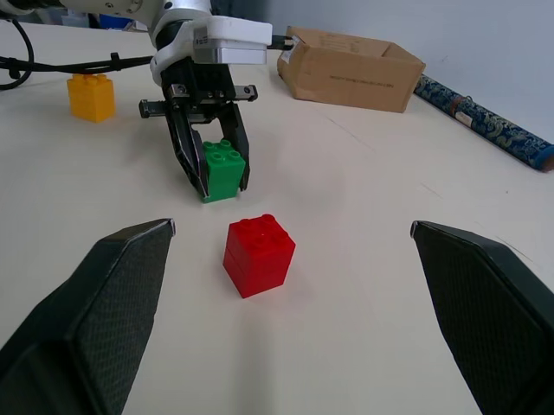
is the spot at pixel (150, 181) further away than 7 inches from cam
Yes
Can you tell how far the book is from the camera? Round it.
Not in the image
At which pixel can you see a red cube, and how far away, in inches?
(257, 255), 7 inches
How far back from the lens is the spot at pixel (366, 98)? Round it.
About 22 inches
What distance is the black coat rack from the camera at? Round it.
Can't see any black coat rack
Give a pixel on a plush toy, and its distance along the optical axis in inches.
Not in frame
